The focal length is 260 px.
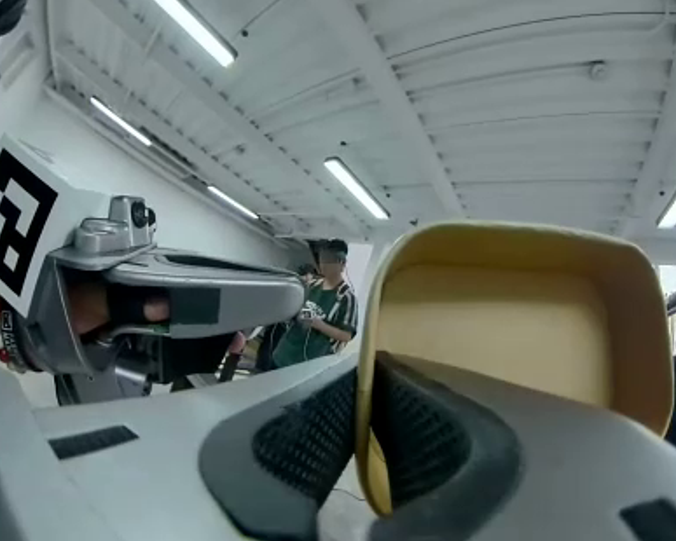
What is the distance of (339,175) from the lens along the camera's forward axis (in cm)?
292.5

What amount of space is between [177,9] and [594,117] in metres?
3.420

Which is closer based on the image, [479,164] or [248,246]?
[479,164]

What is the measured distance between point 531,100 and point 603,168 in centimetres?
114.3

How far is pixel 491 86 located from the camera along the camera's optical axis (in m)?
1.505

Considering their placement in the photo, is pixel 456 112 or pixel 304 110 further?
pixel 304 110

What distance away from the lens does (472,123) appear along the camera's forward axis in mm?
1931

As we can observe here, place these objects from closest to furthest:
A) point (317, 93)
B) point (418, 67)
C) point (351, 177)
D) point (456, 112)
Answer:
1. point (418, 67)
2. point (456, 112)
3. point (317, 93)
4. point (351, 177)

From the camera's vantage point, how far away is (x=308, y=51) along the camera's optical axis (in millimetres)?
1795

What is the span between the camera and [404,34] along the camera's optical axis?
1376mm

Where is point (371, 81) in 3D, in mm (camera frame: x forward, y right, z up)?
(1799, 246, 1535)

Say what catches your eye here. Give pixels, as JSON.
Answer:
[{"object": "container", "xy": [516, 321]}]

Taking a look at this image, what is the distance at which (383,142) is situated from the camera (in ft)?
8.666

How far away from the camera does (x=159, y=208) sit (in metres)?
4.631

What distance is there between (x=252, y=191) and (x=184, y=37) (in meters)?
3.436

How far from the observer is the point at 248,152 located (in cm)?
380.5

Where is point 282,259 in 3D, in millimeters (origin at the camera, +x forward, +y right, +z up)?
(6369, -1344, 254)

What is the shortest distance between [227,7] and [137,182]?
4.057 m
